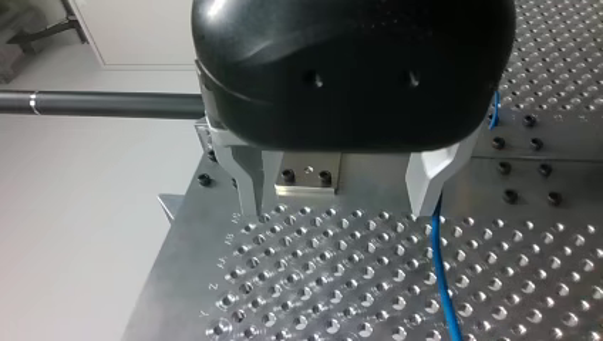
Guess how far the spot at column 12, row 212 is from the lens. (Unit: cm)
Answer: About 135.2 cm.
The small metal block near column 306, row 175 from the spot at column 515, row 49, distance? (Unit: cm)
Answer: It's about 28.7 cm.
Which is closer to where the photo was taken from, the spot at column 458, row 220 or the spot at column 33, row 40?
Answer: Looks like the spot at column 458, row 220.
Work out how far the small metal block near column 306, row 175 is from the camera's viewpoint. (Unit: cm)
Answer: About 35.4 cm.
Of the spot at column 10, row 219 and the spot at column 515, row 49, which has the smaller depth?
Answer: That's the spot at column 515, row 49.
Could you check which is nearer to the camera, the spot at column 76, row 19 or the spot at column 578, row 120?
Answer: It looks like the spot at column 578, row 120 is nearer.
